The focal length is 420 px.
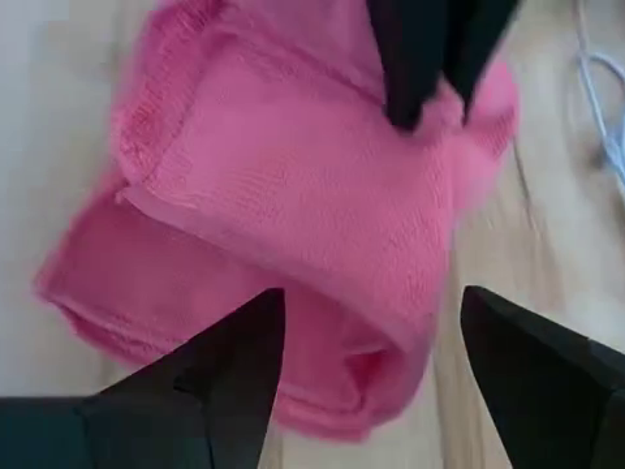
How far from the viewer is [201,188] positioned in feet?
0.338

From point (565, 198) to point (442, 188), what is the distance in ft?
0.589

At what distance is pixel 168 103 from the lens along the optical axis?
0.112 meters

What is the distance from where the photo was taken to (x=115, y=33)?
0.557 feet

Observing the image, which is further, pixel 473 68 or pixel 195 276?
pixel 195 276

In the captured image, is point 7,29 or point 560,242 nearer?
point 7,29

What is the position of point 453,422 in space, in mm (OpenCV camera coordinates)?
(60, 80, 176)

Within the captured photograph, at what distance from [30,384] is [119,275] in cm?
4.1

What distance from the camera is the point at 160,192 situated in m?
0.104

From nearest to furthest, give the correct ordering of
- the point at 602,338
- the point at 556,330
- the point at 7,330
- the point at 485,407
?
the point at 556,330, the point at 7,330, the point at 485,407, the point at 602,338

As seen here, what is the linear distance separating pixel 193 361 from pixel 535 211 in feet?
0.691

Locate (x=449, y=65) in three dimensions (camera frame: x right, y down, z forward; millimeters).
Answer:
(28, -35, 85)

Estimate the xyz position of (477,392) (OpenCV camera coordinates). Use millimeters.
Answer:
(74, 70, 183)

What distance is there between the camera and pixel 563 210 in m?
0.229

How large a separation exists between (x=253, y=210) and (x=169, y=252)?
6.2 centimetres

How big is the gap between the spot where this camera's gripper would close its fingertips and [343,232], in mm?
26

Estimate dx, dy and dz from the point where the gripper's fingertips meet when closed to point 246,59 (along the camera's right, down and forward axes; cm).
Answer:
(-3.4, -6.5, 0.4)

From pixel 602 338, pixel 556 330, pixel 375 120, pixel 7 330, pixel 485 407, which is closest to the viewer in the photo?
pixel 556 330

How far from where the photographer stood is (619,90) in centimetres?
27.3

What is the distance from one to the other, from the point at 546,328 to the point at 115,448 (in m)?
0.073

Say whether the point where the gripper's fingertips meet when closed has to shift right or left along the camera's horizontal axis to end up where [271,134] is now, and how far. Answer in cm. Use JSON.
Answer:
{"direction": "left", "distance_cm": 2.7}

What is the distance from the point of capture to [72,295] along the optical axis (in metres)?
0.136

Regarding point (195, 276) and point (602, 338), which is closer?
point (195, 276)

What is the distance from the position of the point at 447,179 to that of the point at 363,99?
28 millimetres

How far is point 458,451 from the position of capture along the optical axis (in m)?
0.174

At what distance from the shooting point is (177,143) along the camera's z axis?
0.109 meters

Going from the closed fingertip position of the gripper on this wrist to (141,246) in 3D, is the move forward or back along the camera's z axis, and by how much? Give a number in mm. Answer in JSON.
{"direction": "forward", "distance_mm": 38}
